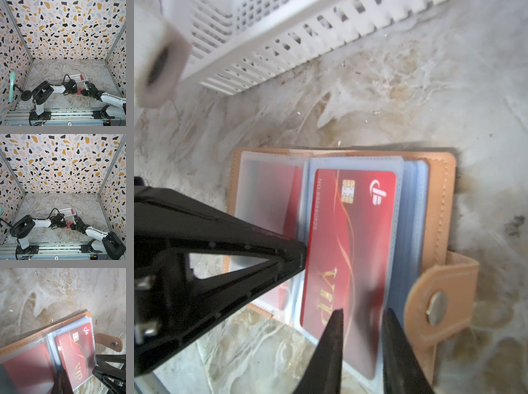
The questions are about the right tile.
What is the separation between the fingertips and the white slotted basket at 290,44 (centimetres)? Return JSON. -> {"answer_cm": 13.7}
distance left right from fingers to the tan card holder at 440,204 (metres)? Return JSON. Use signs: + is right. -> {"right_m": 0.033}
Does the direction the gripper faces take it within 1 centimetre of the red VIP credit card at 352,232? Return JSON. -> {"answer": false}
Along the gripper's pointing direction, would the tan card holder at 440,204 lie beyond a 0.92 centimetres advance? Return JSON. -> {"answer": true}
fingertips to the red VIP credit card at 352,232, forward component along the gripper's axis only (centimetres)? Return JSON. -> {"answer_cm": 2.8}
